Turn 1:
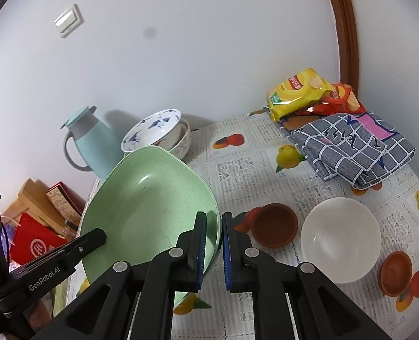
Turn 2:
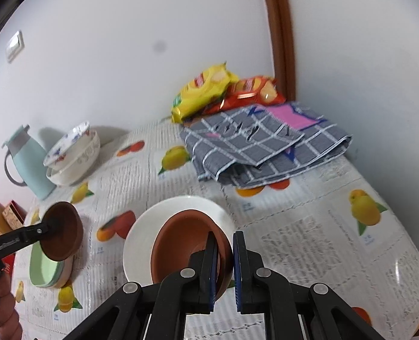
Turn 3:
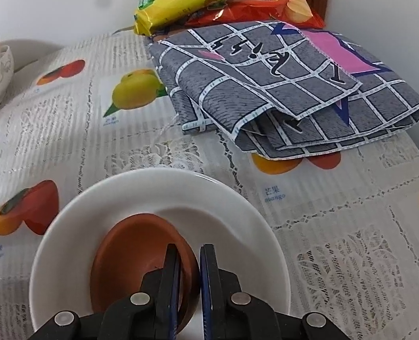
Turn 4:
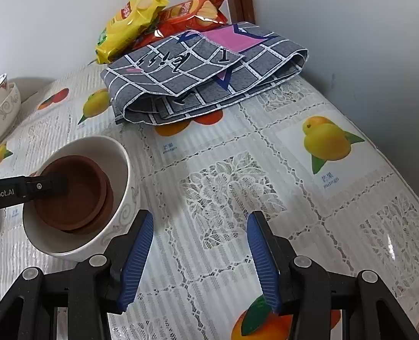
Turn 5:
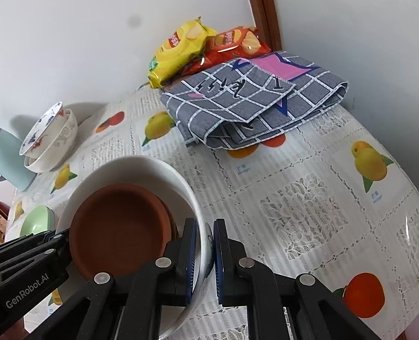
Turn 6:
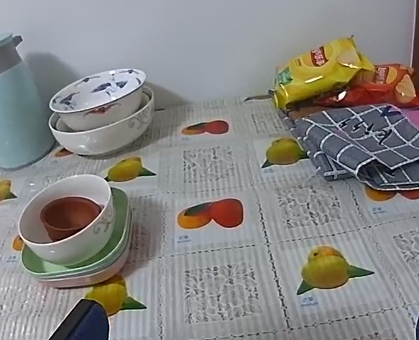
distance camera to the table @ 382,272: 375 mm
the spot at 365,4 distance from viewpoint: 711 mm
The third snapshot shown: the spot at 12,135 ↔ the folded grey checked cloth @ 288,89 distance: 312 mm
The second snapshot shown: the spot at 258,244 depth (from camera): 201 mm
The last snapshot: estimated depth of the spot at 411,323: 317 mm
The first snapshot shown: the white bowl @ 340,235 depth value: 200 mm
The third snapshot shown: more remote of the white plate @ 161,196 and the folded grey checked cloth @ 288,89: the folded grey checked cloth
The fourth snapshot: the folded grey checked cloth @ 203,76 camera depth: 277 mm
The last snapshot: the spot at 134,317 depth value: 376 mm
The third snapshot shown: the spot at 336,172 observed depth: 186 mm
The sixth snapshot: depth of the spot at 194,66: 762 mm
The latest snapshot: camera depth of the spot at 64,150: 699 mm
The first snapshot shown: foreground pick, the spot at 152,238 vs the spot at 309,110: the spot at 152,238
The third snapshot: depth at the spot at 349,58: 230 mm
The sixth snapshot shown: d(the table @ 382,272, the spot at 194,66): 543 mm
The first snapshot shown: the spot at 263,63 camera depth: 447 mm
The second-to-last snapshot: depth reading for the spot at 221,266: 77 mm
